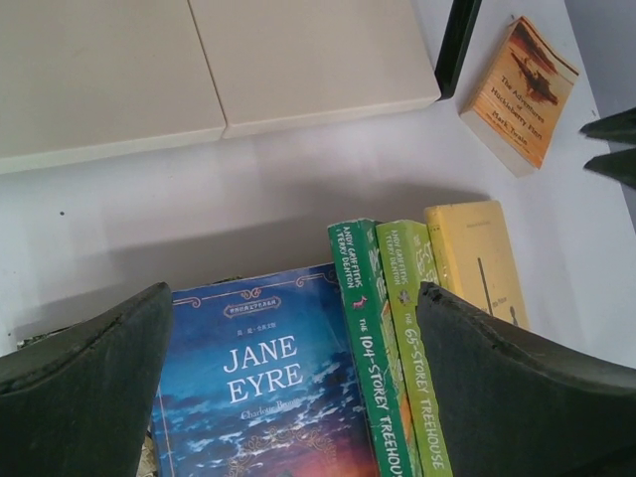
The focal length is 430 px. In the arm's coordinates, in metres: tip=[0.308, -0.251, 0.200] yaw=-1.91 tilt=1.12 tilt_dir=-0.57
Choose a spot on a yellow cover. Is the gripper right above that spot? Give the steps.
Yellow cover: at (467, 226)
Spot straight below the gripper: (204, 304)
Offset right in the image ≈ 0.243 m
Offset up in the image ≈ 0.076 m
Image right, in the arm's axes = (cos(yaw), sin(yaw)) = (cos(-1.91), sin(-1.91)) = (-0.333, -0.943)
Image up, in the arm's axes = (-sin(yaw), cos(yaw)) = (0.943, -0.333)
Move = offset right × image right + offset up × image up = 0.243 × (-0.333, -0.943) + 0.076 × (0.943, -0.333) = (-0.009, -0.254) m
Goal = tip + move = (0.308, -0.251) + (-0.009, -0.254) = (0.299, -0.505) m
Length of the move = √((-0.009)² + (-0.254)²) = 0.254 m
Lined up (within 0.02 m)? 0.254 ≥ 0.02, so no
